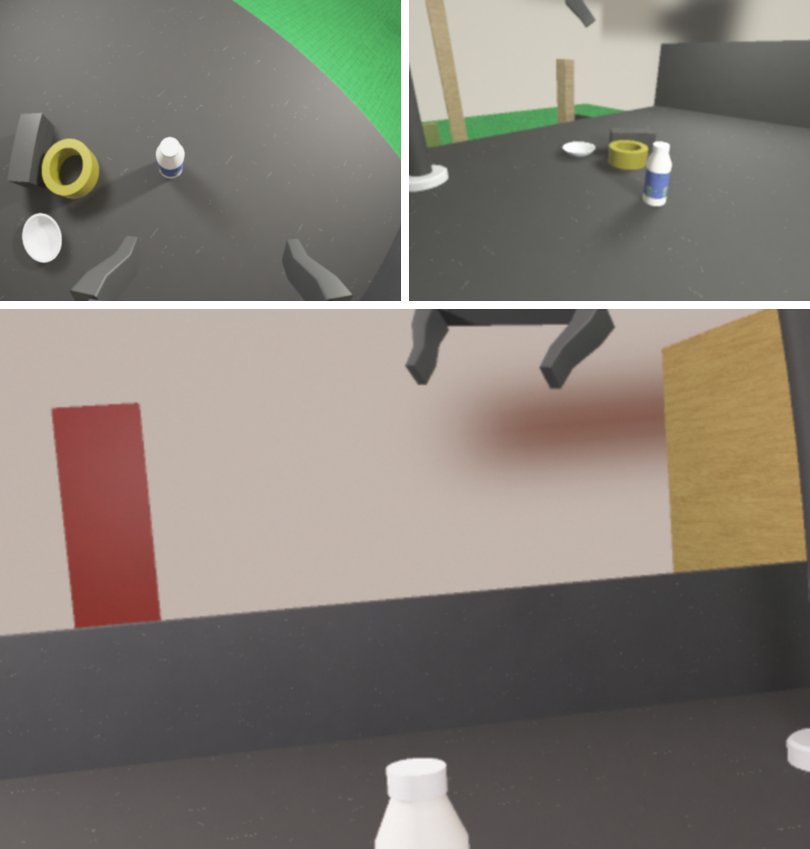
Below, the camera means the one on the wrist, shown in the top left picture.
Is the block at pixel (30,150) leftward or rightward of the gripper?
Answer: left
Is the arm lined up on the bottle at pixel (170,158), give or take 30 mm? Write 1 for yes and 0 for no.
Answer: 0
I'm aiming for the bowl at pixel (41,237): left or right from here?
Answer: left
Along the approach axis only, how far from the fingertips to the bottle at pixel (170,158)?
Answer: 247 mm
